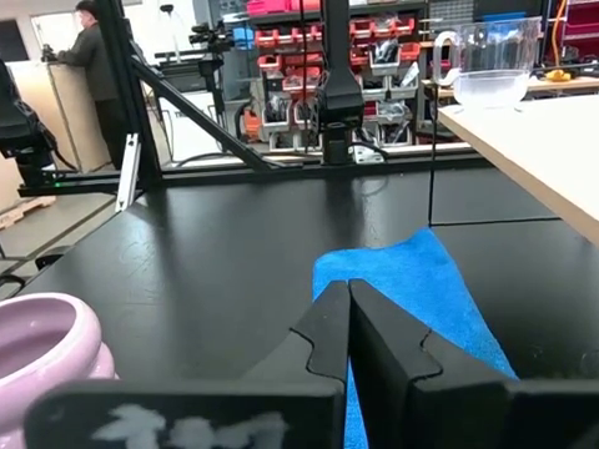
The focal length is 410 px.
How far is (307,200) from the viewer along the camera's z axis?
0.64 m

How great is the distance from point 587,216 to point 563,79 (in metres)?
2.43

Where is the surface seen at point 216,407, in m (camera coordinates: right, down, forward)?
(-0.007, 0.016, 0.035)

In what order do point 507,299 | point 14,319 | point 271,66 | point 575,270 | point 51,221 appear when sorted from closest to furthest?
1. point 14,319
2. point 507,299
3. point 575,270
4. point 271,66
5. point 51,221

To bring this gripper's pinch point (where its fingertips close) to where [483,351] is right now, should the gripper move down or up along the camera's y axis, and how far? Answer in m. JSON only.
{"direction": "down", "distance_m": 0.074}

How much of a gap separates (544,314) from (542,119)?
0.17 m

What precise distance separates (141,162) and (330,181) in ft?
1.17

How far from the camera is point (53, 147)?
2.740 ft

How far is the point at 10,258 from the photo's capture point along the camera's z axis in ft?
8.79

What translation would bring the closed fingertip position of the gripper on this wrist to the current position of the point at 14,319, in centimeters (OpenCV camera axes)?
(-17.9, 3.6, 12.9)

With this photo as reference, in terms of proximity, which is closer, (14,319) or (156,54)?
(14,319)

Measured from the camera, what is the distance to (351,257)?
45.0 centimetres

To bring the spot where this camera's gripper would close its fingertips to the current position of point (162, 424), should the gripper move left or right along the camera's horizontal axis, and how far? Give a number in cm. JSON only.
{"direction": "left", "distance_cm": 2.5}

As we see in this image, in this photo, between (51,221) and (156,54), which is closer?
(51,221)

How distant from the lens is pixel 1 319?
234 mm

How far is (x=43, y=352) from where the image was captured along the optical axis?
9.73 inches

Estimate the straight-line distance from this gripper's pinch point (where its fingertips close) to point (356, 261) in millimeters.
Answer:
336

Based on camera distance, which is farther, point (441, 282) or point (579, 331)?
point (441, 282)

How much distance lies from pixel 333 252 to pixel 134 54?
19.93 inches

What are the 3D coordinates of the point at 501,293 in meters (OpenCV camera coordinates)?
(0.187, 0.064, 0.371)

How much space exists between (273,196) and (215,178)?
155mm

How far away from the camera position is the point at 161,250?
0.53 m

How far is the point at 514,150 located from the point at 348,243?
0.24m

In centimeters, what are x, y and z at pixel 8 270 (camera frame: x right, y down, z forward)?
(-180.7, 28.2, 252.5)

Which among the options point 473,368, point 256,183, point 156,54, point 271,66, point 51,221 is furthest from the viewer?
point 156,54

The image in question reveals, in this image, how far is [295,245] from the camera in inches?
19.79

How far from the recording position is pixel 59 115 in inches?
143.10
